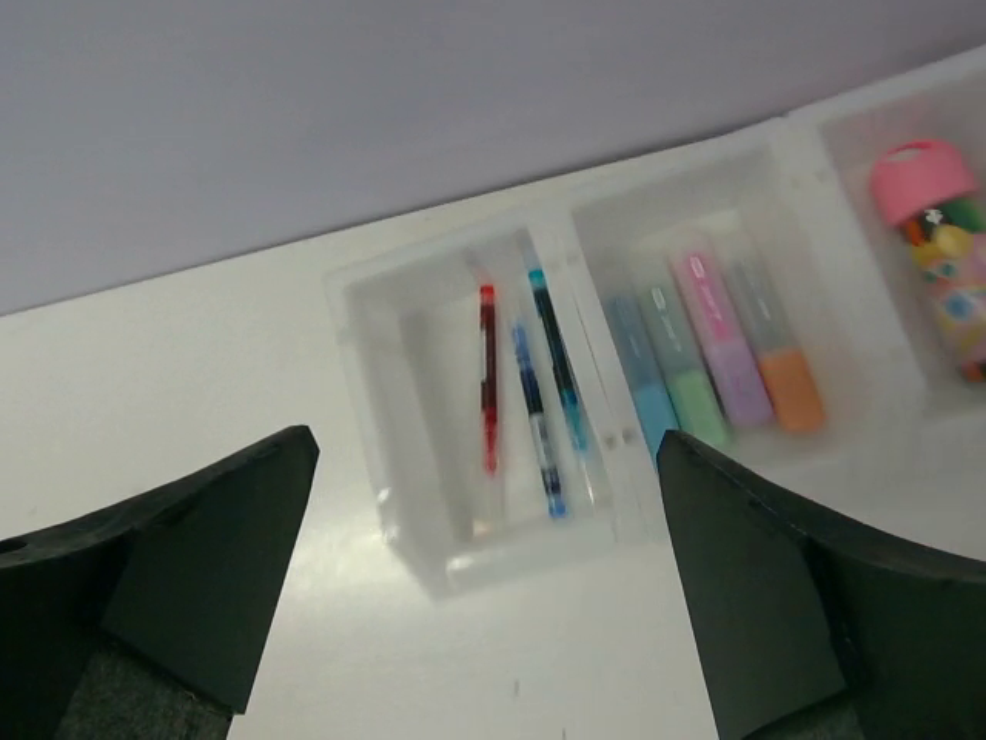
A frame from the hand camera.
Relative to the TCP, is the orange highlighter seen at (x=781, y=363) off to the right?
Yes.

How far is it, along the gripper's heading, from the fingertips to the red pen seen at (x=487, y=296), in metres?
0.192 m.

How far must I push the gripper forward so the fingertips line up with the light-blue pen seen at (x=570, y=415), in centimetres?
12.5 cm.

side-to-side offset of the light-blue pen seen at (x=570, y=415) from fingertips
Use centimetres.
Right 4.2 cm.

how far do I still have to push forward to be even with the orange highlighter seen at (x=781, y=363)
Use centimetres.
13.3 cm.

